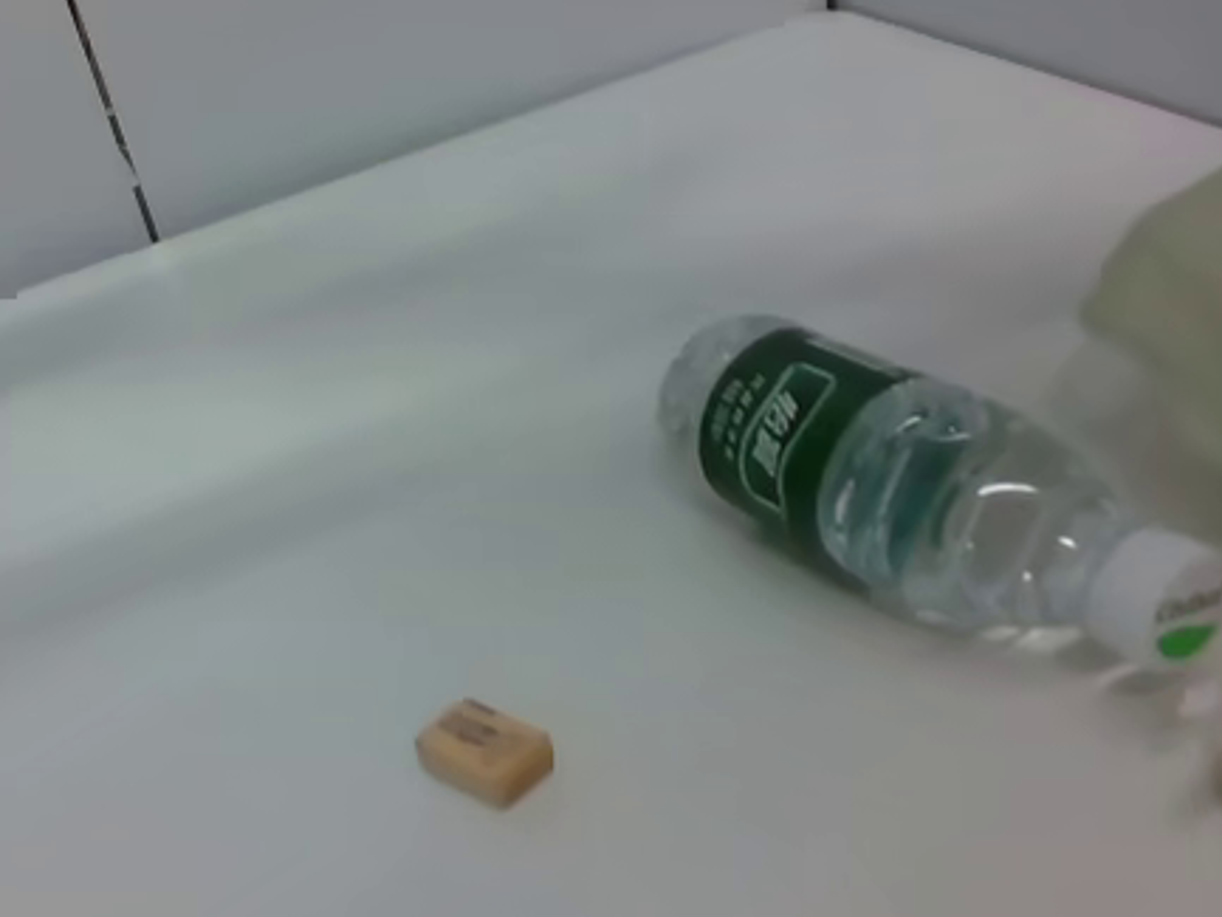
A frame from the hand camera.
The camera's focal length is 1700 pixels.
After a horizontal flip of the image, would the bottle at (921, 492) sit on the right side of the white cap at (1158, 596)?

yes

To centre the white cap at (1158, 596) in view, should the wrist camera pan right or left?

right

Would the bottle at (921, 492) fit inside a box that only just holds the white cap at (1158, 596)?

no

